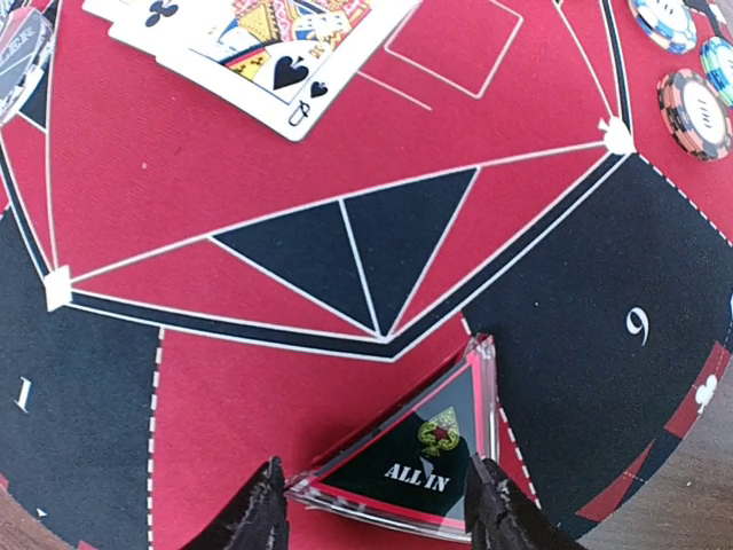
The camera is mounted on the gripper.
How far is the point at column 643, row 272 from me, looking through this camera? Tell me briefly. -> The distance from the camera to the point at column 643, row 272 is 11.3 cm.
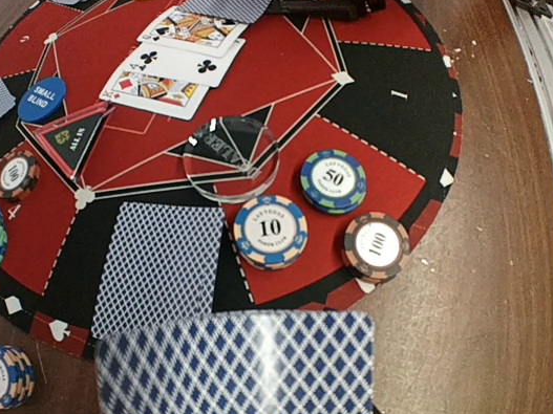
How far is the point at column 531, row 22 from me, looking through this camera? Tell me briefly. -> The distance from the camera to the point at column 531, row 22 is 33.0 cm.
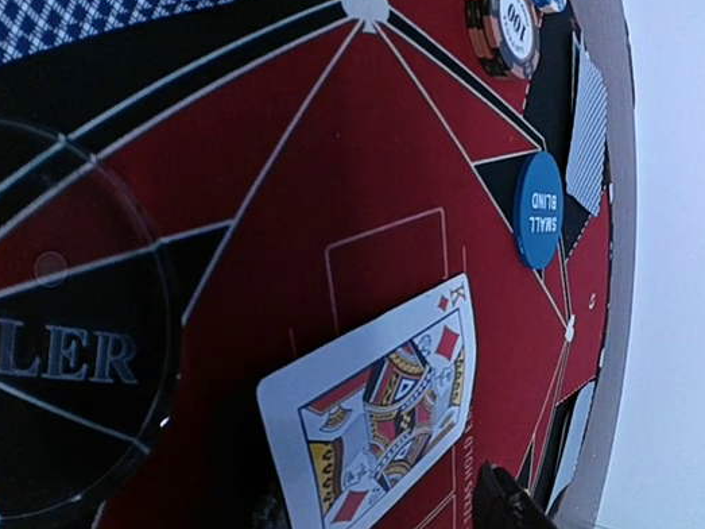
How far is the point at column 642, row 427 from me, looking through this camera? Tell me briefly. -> The distance from the camera to the point at column 642, row 427 is 45.9 cm.
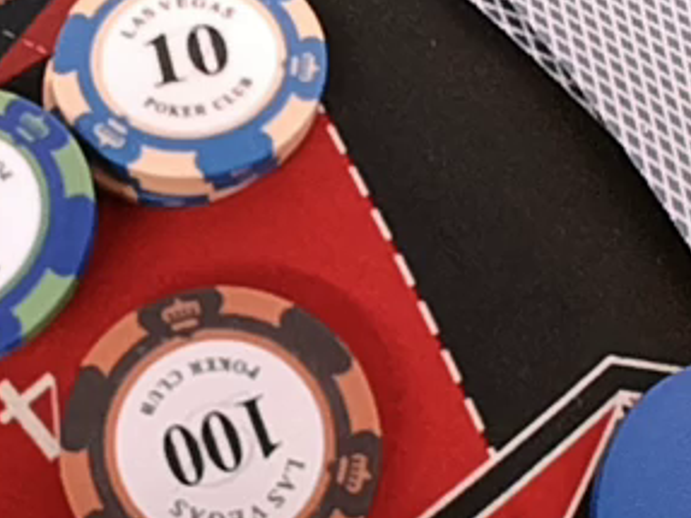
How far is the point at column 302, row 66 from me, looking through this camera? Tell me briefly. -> The distance from the camera to the point at column 302, row 66 is 11.6 cm.
